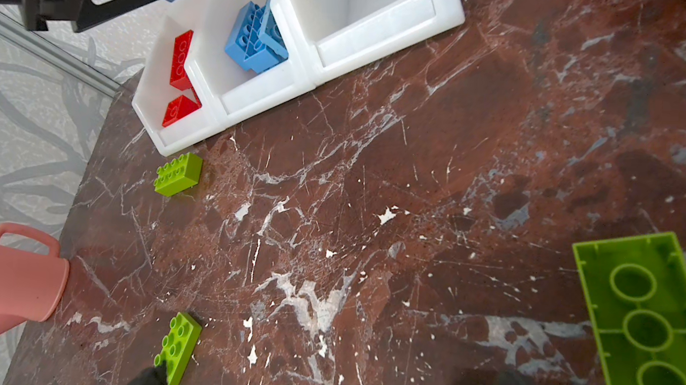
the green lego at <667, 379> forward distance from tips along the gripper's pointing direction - 14 millimetres
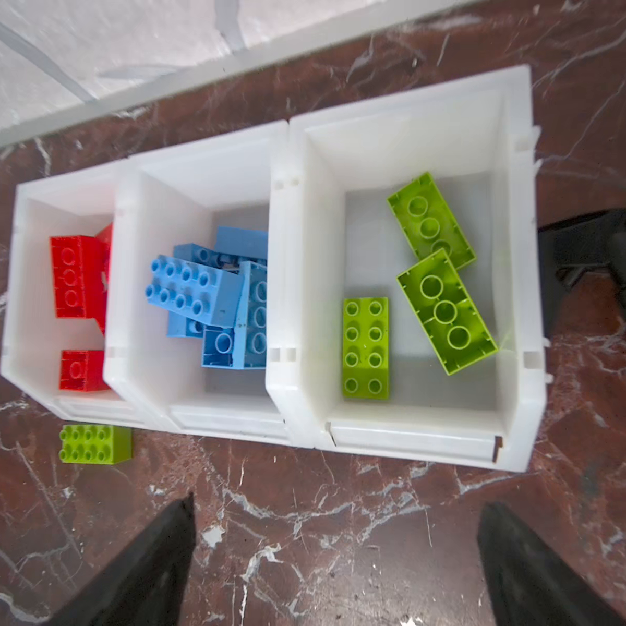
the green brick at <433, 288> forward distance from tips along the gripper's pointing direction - 135 millimetres
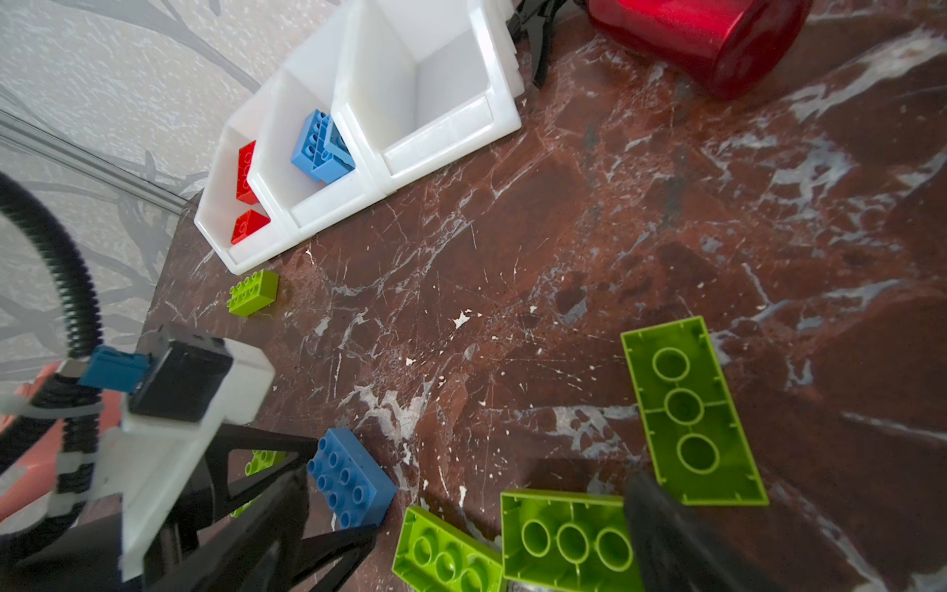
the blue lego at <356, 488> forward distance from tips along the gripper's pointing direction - 75 millimetres
